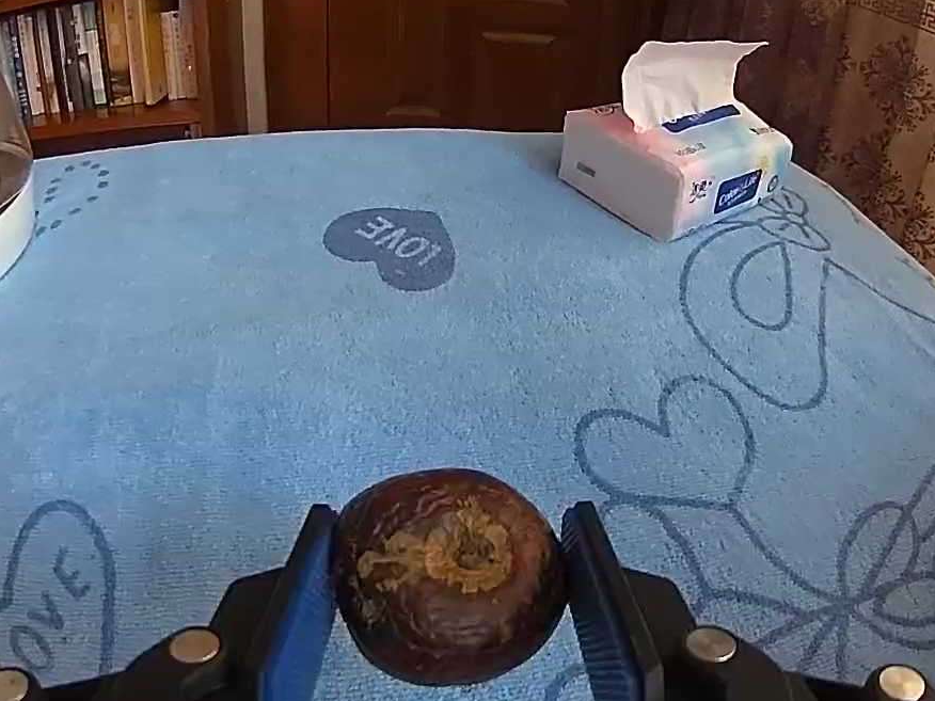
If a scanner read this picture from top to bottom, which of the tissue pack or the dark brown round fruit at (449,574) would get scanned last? the dark brown round fruit
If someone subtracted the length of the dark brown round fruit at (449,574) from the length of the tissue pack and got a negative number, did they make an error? yes
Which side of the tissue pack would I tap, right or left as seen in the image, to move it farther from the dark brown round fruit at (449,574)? left
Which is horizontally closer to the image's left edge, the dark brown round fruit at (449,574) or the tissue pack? the dark brown round fruit
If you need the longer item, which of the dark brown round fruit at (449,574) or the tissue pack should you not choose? the dark brown round fruit
